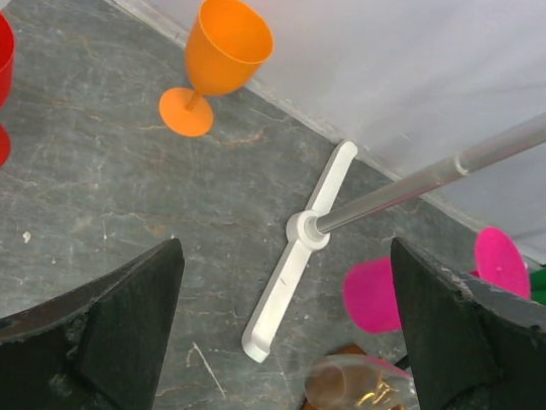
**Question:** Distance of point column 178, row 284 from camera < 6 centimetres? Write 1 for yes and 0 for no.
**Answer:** 0

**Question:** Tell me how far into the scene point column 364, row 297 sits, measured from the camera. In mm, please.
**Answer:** 417 millimetres

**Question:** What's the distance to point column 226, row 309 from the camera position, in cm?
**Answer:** 47.0 centimetres

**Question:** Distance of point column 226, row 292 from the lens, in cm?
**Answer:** 47.7 centimetres

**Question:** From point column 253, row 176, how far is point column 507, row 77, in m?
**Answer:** 0.352 metres

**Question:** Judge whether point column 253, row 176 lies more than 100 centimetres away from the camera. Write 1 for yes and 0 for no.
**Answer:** 0

